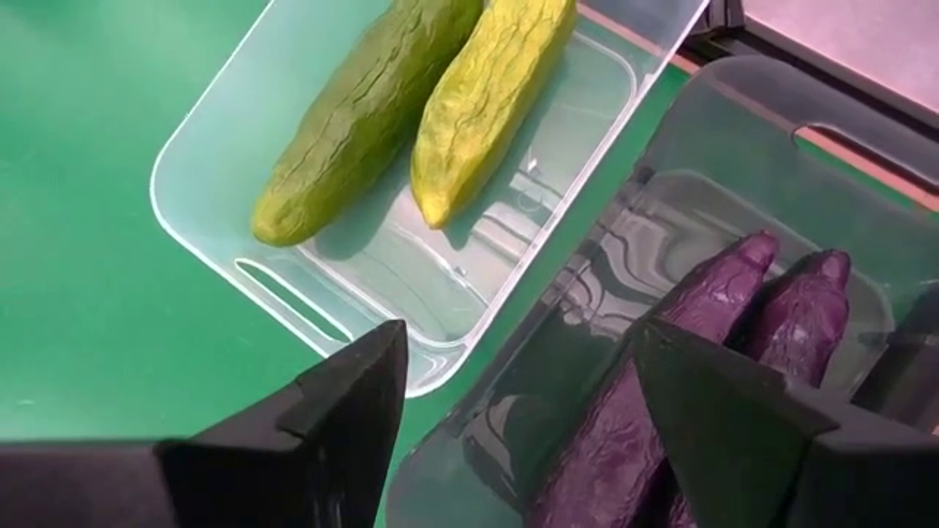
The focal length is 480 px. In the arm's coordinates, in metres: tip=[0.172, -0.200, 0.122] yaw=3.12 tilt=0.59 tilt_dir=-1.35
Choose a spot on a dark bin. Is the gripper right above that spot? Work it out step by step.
Dark bin: at (837, 176)
Spot straight below the gripper: (530, 353)
Offset right in the image ~ 0.114 m
Offset up in the image ~ 0.061 m
Image right, in the arm's axes = (cos(yaw), sin(yaw)) = (cos(3.12), sin(3.12)) = (-1.000, 0.022)
Image up, in the arm's axes = (-sin(yaw), cos(yaw)) = (-0.022, -1.000)
Move = offset right * image right + offset up * image up = 0.114 * (-1.000, 0.022) + 0.061 * (-0.022, -1.000) = (-0.115, -0.058) m
Target = tip + move = (0.172, -0.200) + (-0.115, -0.058) = (0.057, -0.258) m
Distance to move = sqrt((-0.115)**2 + (-0.058)**2) = 0.129 m
Lined up (within 0.02 m)? 0.129 >= 0.02, so no
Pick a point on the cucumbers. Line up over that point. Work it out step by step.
Cucumbers: at (374, 118)
Spot straight below the gripper: (530, 353)
Offset right in the image ~ -0.065 m
Offset up in the image ~ 0.103 m
Image right, in the arm's axes = (cos(yaw), sin(yaw)) = (cos(3.12), sin(3.12)) = (-1.000, 0.022)
Image up, in the arm's axes = (-sin(yaw), cos(yaw)) = (-0.022, -1.000)
Move = offset right * image right + offset up * image up = -0.065 * (-1.000, 0.022) + 0.103 * (-0.022, -1.000) = (0.063, -0.104) m
Target = tip + move = (0.172, -0.200) + (0.063, -0.104) = (0.235, -0.304) m
Distance to move = sqrt(0.063**2 + (-0.104)**2) = 0.122 m
Lined up before moving (within 0.02 m)? 0.122 >= 0.02, so no
